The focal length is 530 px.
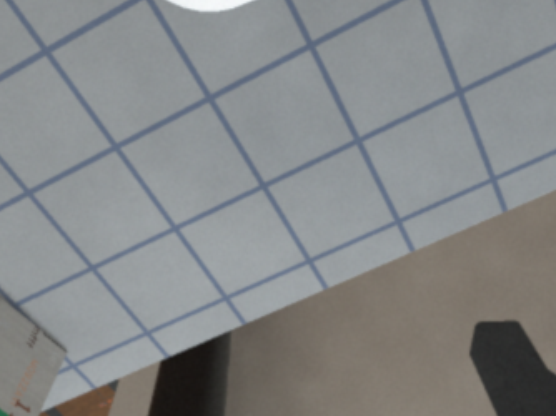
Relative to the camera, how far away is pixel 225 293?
286 mm

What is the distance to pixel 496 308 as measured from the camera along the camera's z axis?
653 millimetres

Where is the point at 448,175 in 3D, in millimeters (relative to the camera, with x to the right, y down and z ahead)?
(82, -16, 254)

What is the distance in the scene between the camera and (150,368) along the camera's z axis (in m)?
0.906

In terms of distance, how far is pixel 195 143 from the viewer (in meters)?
0.243

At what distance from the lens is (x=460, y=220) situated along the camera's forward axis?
0.266 meters

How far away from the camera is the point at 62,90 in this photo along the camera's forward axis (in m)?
0.229

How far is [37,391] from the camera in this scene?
272 millimetres

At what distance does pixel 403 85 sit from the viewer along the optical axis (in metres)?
0.231

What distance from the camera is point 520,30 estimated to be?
21.9 centimetres
